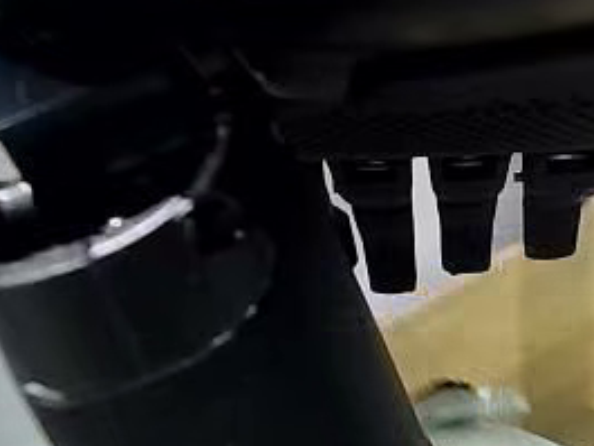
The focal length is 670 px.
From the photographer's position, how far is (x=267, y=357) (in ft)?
0.204

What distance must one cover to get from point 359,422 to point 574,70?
3.9 centimetres

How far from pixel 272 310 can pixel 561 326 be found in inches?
9.68

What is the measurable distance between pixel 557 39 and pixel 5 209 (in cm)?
4.8

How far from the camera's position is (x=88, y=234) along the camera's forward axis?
0.064 m

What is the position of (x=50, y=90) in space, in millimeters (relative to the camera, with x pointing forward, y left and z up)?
(60, 19, 10)

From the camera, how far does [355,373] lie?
69 mm

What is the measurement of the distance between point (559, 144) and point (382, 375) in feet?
0.108

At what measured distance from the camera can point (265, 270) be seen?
0.201ft

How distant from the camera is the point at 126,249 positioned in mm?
56

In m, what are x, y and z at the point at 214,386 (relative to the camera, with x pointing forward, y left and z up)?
(0.061, 0.007, -0.015)

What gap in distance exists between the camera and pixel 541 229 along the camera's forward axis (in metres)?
0.160

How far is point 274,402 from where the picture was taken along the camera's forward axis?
0.207 feet

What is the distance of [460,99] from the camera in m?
0.064

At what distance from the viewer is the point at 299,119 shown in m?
0.068

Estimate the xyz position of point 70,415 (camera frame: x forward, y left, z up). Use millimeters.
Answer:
(61, 20, -17)

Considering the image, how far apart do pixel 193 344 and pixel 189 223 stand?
0.42 inches
